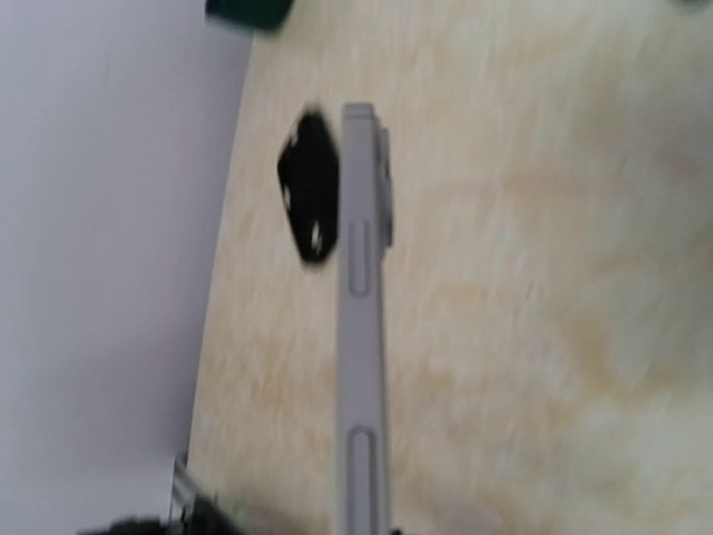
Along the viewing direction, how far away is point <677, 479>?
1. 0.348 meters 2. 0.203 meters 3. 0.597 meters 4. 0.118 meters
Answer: 2. 0.203 meters
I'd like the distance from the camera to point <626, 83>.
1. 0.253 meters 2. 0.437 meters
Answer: 1. 0.253 meters
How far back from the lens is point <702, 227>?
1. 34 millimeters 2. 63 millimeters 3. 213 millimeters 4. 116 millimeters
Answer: 3. 213 millimeters
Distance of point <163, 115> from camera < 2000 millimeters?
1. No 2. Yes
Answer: 2. Yes
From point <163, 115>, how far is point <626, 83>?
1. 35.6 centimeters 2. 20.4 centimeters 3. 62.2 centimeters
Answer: 3. 62.2 centimeters
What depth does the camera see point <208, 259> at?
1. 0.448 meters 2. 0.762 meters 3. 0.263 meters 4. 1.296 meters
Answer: 2. 0.762 meters
